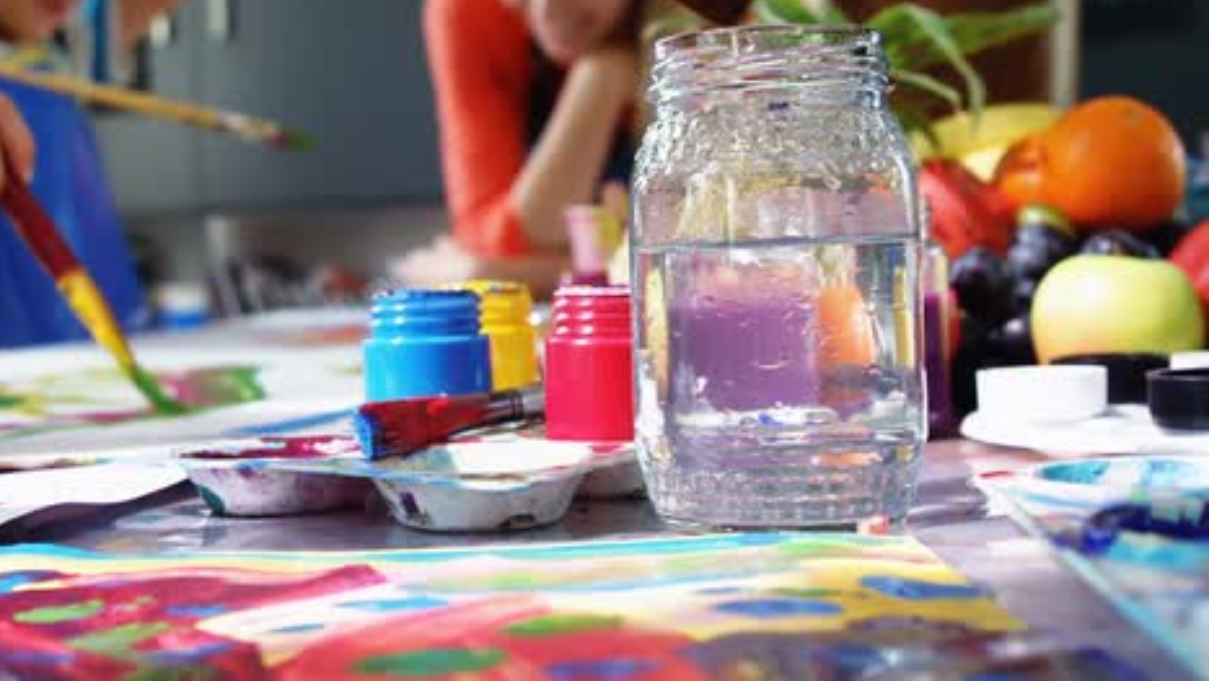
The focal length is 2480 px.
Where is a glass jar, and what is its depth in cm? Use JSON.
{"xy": [777, 280], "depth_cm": 70.0}
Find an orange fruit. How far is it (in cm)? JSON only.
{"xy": [1101, 167], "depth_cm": 94.2}
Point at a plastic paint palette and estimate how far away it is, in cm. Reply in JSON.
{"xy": [412, 480], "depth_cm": 70.0}
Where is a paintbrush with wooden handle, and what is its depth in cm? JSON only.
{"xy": [164, 107], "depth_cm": 141.7}
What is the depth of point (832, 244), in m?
0.702
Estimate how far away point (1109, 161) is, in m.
0.942
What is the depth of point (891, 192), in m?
0.705
